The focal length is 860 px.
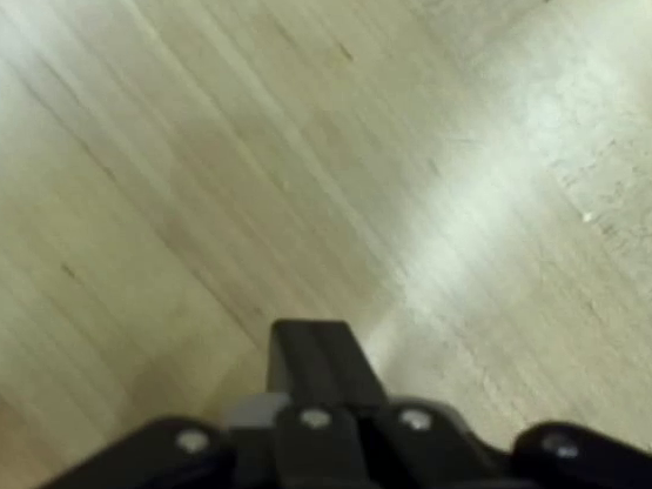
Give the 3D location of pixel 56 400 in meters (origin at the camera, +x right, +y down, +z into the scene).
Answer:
(-0.061, 0.036, 0.189)

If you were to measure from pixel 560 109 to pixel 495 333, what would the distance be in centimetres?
5.4

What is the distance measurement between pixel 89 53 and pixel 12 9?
0.02 meters

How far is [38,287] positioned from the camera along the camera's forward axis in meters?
0.19

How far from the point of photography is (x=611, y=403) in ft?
0.73

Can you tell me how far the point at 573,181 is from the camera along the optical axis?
217 millimetres

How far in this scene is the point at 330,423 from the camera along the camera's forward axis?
0.413ft

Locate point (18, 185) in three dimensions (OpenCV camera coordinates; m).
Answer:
(-0.068, -0.013, 0.184)

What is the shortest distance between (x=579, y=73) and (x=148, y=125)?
0.10m

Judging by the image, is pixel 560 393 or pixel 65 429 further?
pixel 560 393

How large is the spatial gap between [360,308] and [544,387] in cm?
5.0

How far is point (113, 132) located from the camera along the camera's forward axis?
0.617 feet

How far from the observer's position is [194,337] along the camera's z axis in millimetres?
196

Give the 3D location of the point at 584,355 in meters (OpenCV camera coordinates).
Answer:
(0.061, 0.027, 0.221)

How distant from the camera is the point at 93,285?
0.19 metres

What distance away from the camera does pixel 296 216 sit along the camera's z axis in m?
0.20

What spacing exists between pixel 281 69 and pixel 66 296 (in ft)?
0.23

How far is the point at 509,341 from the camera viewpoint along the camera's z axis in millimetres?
216

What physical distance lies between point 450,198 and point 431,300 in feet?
0.08

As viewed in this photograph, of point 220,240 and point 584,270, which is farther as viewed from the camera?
point 584,270

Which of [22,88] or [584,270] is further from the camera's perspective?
[584,270]
